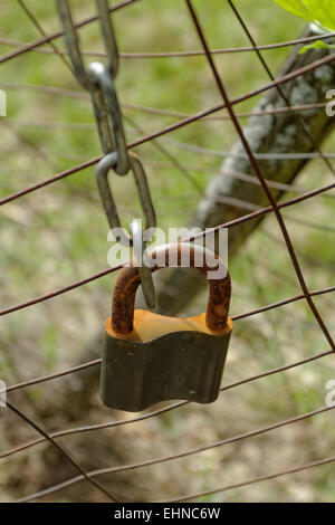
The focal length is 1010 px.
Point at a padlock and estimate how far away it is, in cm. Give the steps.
Location: (165, 341)
Edge pixels: (127, 410), (210, 251)
Span in the image = √((210 - 127)² + (410 - 251)²) = 179 px
Real span ≈ 7.1 cm
Depth = focal length × real span / span in the image = 1010 × 7.1 / 179 = 40.1 cm
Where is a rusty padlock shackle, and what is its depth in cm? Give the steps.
Location: (178, 254)
Edge pixels: (113, 296), (229, 277)
Span in the image = √((229 - 113)² + (296 - 277)²) = 118 px
Real span ≈ 4.5 cm
Depth = focal length × real span / span in the image = 1010 × 4.5 / 118 = 38.5 cm
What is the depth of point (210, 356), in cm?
40.5
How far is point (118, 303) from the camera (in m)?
0.385
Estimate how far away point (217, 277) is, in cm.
38.9
